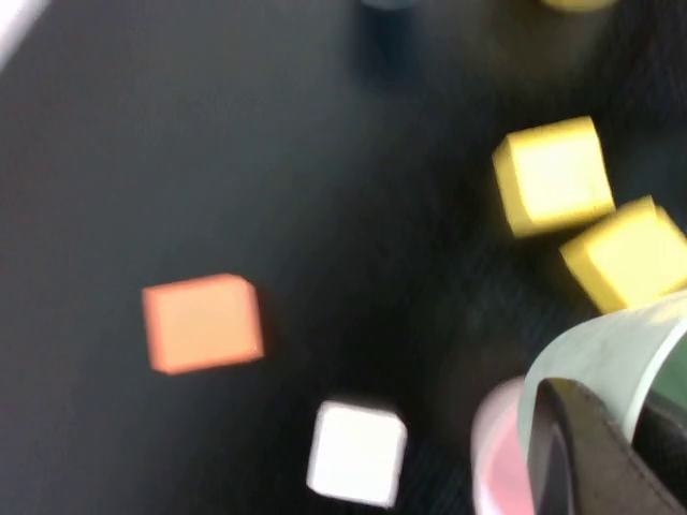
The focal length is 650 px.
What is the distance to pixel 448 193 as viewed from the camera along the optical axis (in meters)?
0.327

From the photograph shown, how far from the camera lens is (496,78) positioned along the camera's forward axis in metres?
0.336

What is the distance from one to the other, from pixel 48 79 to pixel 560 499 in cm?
35.6

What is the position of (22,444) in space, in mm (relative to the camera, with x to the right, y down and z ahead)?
(-158, 88, 322)

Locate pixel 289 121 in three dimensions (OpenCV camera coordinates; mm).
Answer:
(-30, -74, 340)

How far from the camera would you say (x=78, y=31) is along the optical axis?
1.173 feet

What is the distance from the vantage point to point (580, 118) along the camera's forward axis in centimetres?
32.8

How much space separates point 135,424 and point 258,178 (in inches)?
5.34

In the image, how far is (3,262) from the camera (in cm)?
33.7

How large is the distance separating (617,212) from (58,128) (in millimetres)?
288

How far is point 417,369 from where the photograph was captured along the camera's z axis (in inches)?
12.33

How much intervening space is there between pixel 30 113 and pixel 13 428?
6.45 inches

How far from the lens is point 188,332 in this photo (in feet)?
0.944

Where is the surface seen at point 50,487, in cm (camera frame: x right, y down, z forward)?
(-14.2, 10.8, 31.8)

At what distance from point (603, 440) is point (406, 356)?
0.225m

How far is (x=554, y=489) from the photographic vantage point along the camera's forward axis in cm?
8.0

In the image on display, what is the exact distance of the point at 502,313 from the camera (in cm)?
31.5

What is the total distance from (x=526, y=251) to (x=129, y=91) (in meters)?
0.222
